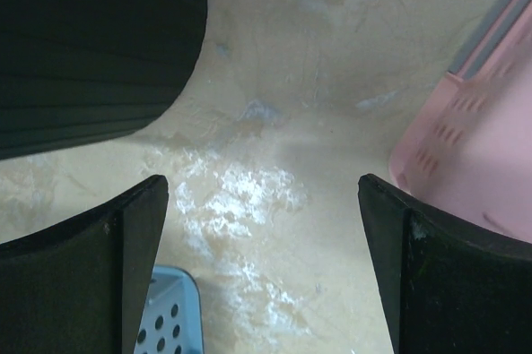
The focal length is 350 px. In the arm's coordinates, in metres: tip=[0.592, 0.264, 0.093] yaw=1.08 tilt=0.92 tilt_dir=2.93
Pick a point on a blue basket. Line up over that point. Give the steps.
Blue basket: at (170, 327)
Spot straight below the gripper: (303, 167)
Gap right in the image ≈ -0.087 m
Gap up in the image ≈ -0.108 m
Image right, in the arm's axes = (cos(yaw), sin(yaw)) = (cos(1.08), sin(1.08)) = (0.471, 0.882)
Image up, in the arm's axes = (-sin(yaw), cos(yaw)) = (-0.882, 0.471)
Move = gap right · image right + gap up · image up = -0.087 · (0.471, 0.882) + (-0.108) · (-0.882, 0.471) = (0.054, -0.128) m
Target = tip + move = (0.592, 0.264) + (0.054, -0.128) = (0.646, 0.136) m
Distance to move = √(0.054² + (-0.128)²) = 0.139 m
Lined up before moving (within 0.02 m)? 0.139 ≥ 0.02, so no
